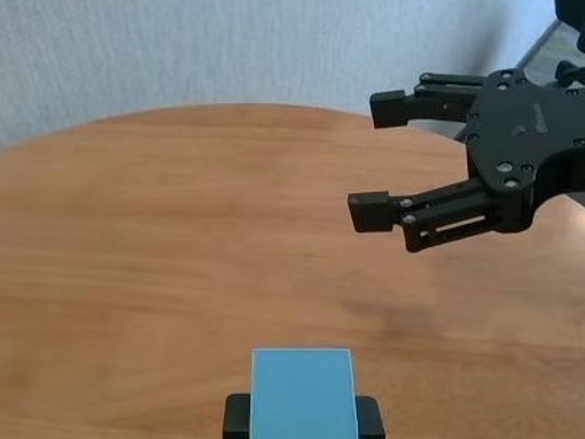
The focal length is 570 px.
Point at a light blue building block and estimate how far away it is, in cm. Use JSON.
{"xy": [303, 406], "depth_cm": 16.1}
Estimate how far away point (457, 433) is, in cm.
28.0
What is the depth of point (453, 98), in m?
0.291
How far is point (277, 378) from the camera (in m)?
0.167
